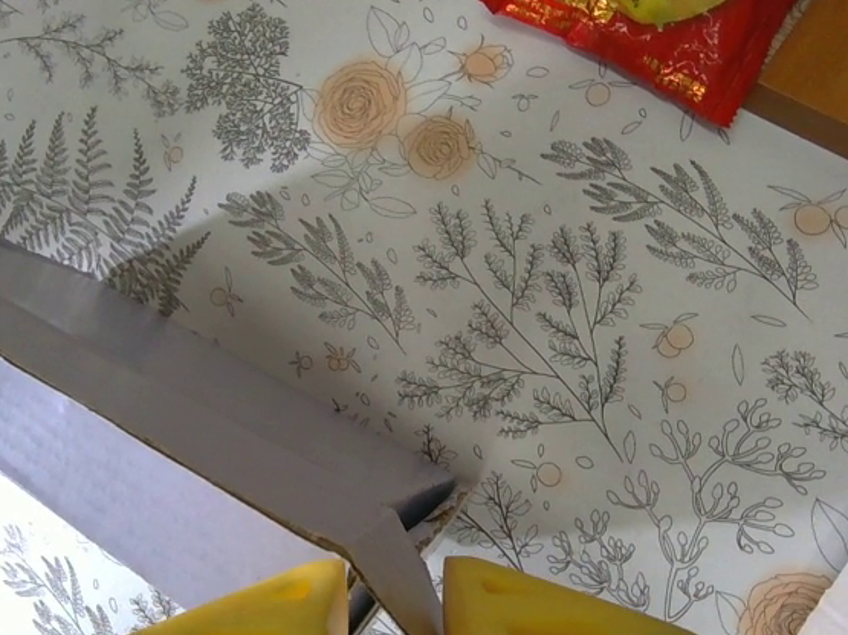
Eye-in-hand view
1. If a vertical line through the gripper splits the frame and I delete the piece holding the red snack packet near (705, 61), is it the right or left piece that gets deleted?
Right
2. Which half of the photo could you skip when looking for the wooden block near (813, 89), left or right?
Left
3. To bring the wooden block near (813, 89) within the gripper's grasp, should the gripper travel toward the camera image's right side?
Yes
